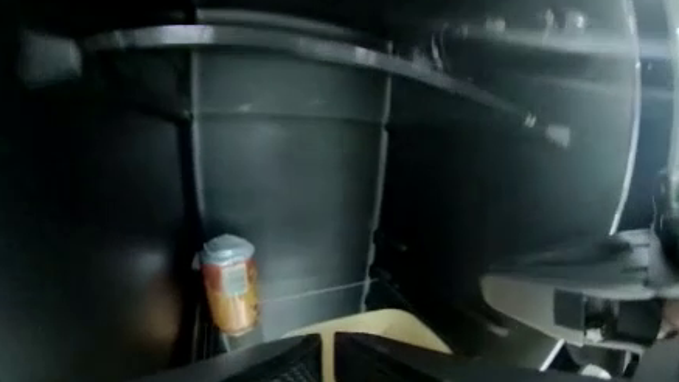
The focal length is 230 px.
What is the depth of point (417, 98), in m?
0.295
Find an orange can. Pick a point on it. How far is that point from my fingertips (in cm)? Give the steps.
Where the fingertips would meet: at (337, 329), depth ≈ 11.0 cm
Orange can: at (229, 284), depth ≈ 24.2 cm
Forward = object depth − fingertip depth = 24.2 − 11.0 = 13.2 cm
Right of the fingertips ≈ -10.8 cm
Down from the fingertips ≈ 1.6 cm
Total distance = √(forward² + right² + down²) = √(13.2² + (-10.8)² + 1.6²) = 17.1 cm
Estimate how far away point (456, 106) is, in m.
0.241
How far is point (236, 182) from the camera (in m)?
0.308
